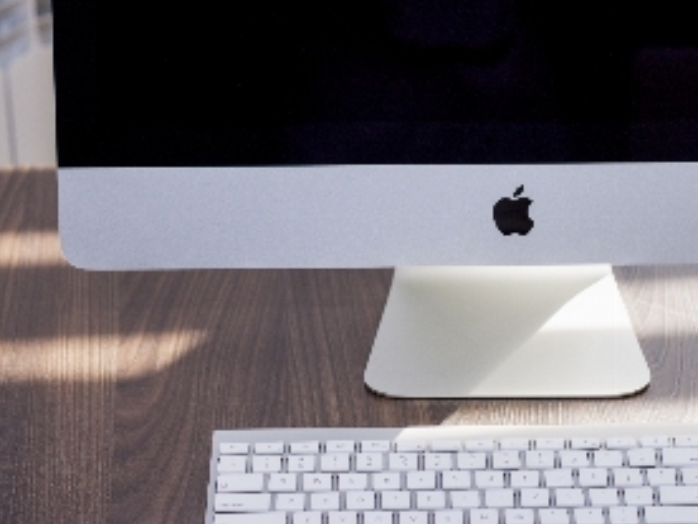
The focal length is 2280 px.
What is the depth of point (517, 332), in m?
1.397
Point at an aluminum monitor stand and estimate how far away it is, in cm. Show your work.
Position in the image: (507, 335)
Edges: (378, 335), (636, 335)
Apparent size = 636 - 378 = 258 px
Physical size ≈ 15.8 cm
Depth = focal length × physical size / apparent size = 2280 × 15.8 / 258 = 139.6 cm
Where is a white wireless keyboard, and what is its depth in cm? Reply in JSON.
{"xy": [461, 497], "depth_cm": 121.8}
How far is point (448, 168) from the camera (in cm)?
132.8
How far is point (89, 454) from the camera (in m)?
1.301
